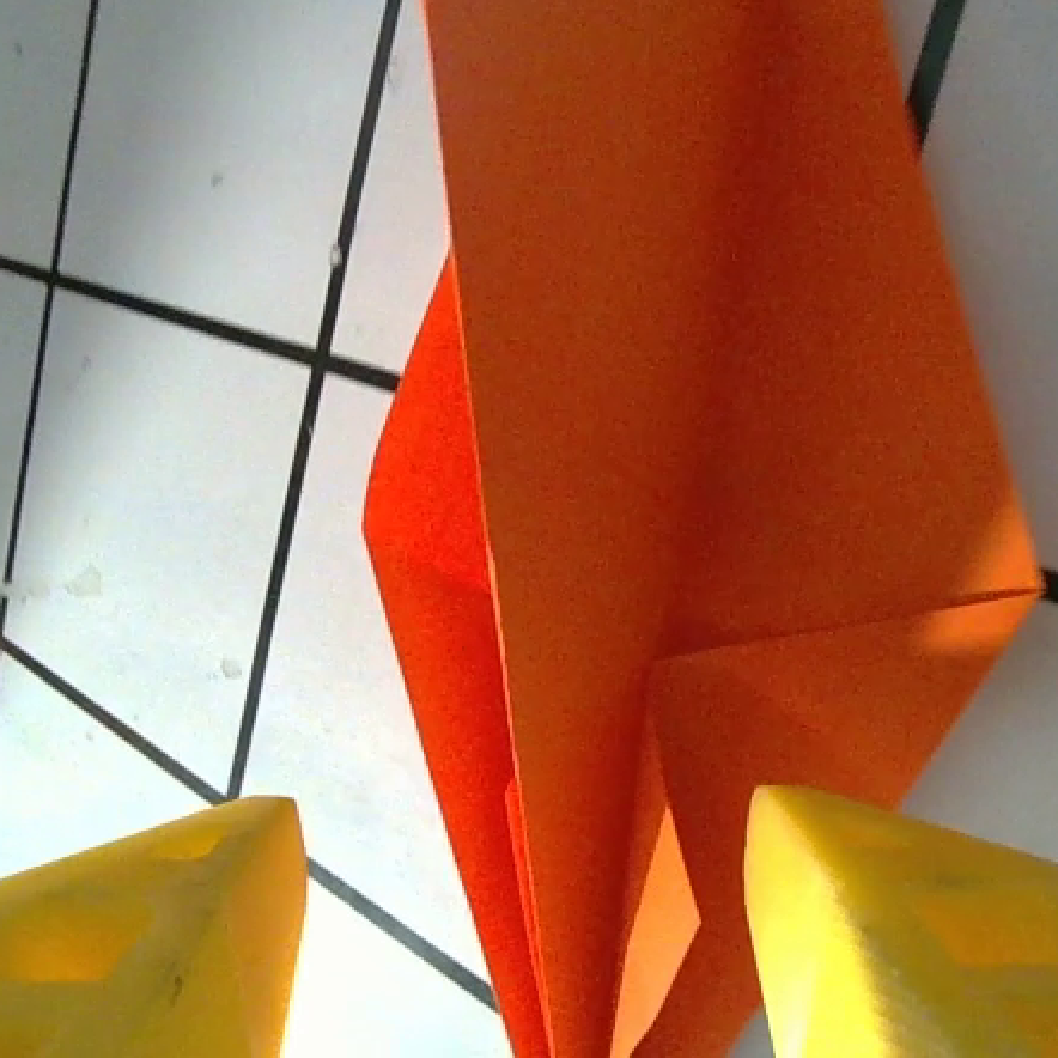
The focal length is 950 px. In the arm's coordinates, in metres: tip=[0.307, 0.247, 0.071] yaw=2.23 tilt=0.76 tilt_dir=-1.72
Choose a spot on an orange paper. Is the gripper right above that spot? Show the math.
Orange paper: at (700, 542)
Spot straight below the gripper: (683, 762)
Gap right in the image: about -0.002 m
Gap up in the image: about 0.029 m
Image right, in the arm's axes = (cos(yaw), sin(yaw)) = (cos(2.23), sin(2.23)) = (-0.612, 0.790)
Image up, in the arm's axes = (-sin(yaw), cos(yaw)) = (-0.790, -0.612)
Move = gap right * image right + gap up * image up = -0.002 * (-0.612, 0.790) + 0.029 * (-0.790, -0.612) = (-0.022, -0.019) m
Target = tip + move = (0.307, 0.247) + (-0.022, -0.019) = (0.285, 0.228) m
Length of the move = sqrt((-0.022)^2 + (-0.019)^2) = 0.029 m
Lined up (within 0.02 m)? 0.029 >= 0.02, so no
